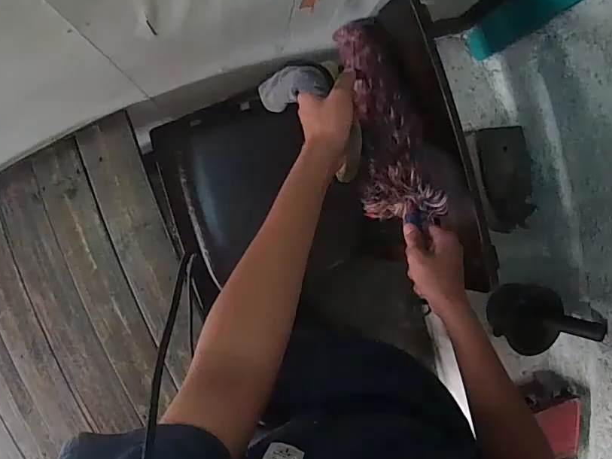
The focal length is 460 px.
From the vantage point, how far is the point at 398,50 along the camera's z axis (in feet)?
2.180

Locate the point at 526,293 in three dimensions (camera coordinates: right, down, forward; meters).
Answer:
(0.489, 0.136, 0.936)

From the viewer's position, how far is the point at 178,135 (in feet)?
3.214

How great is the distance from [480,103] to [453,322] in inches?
26.39

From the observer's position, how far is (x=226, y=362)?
1.093ft

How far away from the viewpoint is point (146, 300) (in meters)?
0.769

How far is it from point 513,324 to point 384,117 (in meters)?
0.580

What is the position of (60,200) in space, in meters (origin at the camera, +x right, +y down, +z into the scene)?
(-0.437, -0.060, 0.739)

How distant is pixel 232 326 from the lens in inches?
14.04

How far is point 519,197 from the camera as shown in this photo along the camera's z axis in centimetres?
88.6

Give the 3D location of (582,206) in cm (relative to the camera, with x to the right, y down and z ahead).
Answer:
(53.9, -5.5, 78.7)

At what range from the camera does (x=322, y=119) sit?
19.46 inches

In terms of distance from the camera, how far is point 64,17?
1.196 ft

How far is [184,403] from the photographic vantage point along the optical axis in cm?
31.0

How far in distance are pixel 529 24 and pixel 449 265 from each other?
1.806 feet

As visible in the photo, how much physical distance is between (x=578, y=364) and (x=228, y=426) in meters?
0.932
